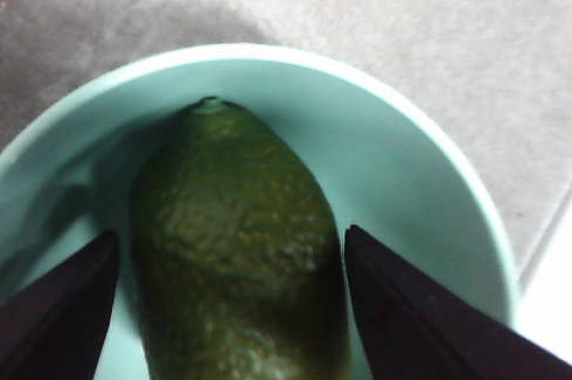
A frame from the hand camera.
<question>The gripper tips — how far from the avocado?</question>
<answer>roughly 1.0 inches</answer>
<question>how far r the fingers from the bowl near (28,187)</question>
<answer>I'd put it at 1.9 inches.</answer>
